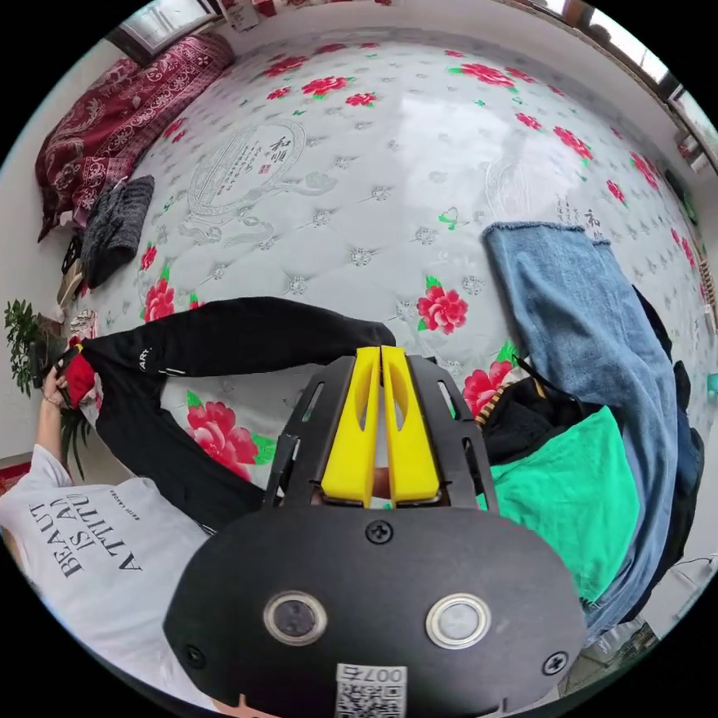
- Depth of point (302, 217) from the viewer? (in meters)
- 0.418 m
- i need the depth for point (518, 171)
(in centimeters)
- 34.7 cm
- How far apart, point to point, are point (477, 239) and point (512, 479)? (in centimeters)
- 42.9 cm
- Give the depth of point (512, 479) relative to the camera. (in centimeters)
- 27.6 cm
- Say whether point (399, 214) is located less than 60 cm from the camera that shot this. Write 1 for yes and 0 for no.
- 1
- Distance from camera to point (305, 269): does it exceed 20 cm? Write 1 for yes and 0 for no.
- 1
